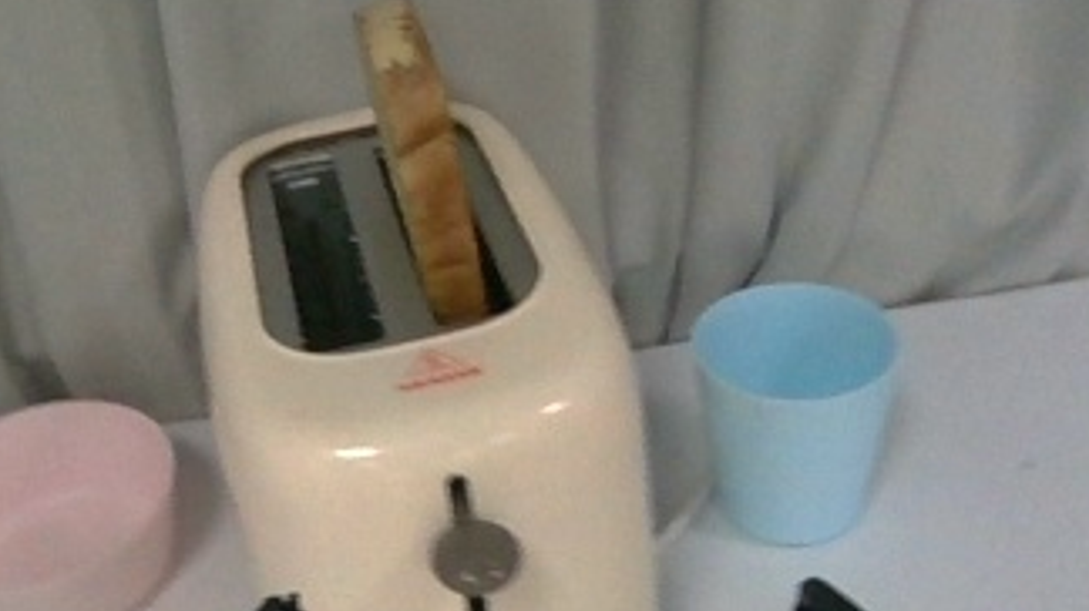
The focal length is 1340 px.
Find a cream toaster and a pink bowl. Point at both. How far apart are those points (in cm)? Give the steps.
Cream toaster: pixel (435, 481), depth: about 37.3 cm
Pink bowl: pixel (31, 525), depth: about 58.9 cm
Gap across the image: about 17.4 cm
Depth gap = 58.9 - 37.3 = 21.6 cm
Total distance = sqrt(gap across the image^2 + depth gap^2) = sqrt(17.4^2 + 21.6^2) = 27.7 cm
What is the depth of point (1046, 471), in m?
0.532
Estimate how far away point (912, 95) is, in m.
0.527
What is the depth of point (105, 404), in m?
0.587
